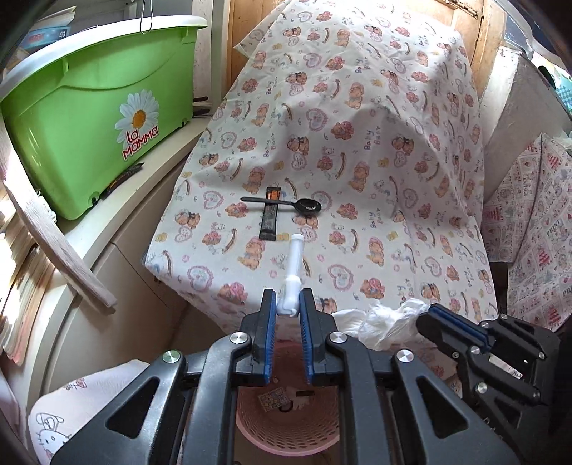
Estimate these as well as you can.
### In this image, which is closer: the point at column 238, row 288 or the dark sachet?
The point at column 238, row 288

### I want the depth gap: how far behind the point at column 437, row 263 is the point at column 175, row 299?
236 millimetres

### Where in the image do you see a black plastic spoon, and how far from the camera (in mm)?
column 303, row 205, 321 millimetres

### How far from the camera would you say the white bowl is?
Not in the image

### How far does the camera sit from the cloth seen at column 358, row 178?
326 millimetres

